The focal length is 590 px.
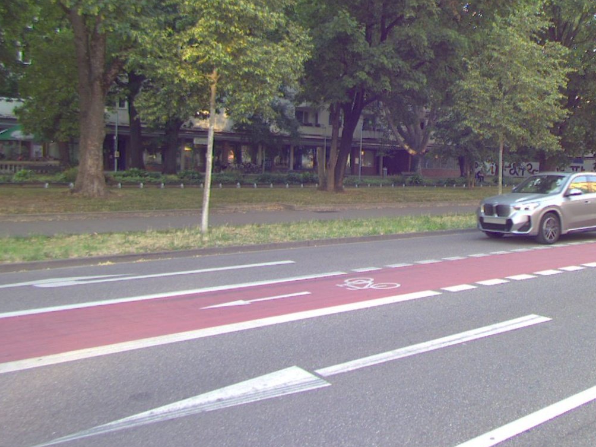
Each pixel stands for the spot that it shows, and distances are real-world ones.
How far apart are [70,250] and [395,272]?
548cm

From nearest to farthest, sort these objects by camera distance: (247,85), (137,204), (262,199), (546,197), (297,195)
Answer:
1. (247,85)
2. (546,197)
3. (137,204)
4. (262,199)
5. (297,195)

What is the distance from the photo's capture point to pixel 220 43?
11.0 meters

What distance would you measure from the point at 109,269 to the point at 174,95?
15.1 ft

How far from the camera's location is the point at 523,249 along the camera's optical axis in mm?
11216

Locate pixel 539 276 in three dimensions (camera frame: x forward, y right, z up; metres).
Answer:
(8.31, 3.51, -0.75)

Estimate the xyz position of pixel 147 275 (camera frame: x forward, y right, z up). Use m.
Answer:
(8.91, -2.14, -0.70)

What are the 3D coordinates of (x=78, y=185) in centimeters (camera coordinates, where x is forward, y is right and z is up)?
(1874, -660, 115)

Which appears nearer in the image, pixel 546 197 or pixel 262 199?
pixel 546 197

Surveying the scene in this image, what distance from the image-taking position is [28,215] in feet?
49.4

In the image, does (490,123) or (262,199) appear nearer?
(490,123)

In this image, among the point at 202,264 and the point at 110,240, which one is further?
the point at 110,240

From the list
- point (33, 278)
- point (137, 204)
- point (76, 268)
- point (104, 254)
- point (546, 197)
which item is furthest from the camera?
point (137, 204)

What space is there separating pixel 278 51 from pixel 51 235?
579cm

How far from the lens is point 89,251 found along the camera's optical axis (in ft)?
34.3

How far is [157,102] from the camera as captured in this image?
13044 millimetres

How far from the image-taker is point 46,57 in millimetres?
18819

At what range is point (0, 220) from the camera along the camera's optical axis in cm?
1465

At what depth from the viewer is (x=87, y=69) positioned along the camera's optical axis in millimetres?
18736

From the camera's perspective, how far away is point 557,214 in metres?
12.7

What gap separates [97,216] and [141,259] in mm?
5878

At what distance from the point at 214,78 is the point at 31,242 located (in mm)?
4600

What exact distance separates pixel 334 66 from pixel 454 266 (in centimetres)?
1028
